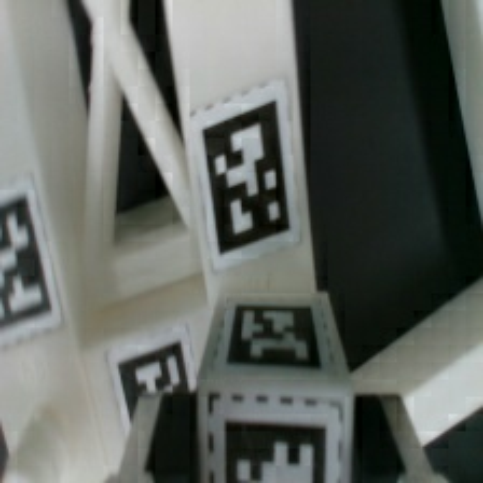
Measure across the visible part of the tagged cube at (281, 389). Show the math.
True span ≈ 2.8 cm
Opposite edges: (199, 389), (350, 389)
Span in the image = 350 - 199 = 151 px
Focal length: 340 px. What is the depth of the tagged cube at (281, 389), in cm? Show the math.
Depth = focal length · true span / span in the image = 340 · 2.8 / 151 = 6.3 cm
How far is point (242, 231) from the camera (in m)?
0.093
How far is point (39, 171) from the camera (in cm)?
9.3
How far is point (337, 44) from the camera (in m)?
0.176
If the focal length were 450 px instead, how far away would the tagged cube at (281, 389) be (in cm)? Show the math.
Depth = focal length · true span / span in the image = 450 · 2.8 / 151 = 8.3 cm
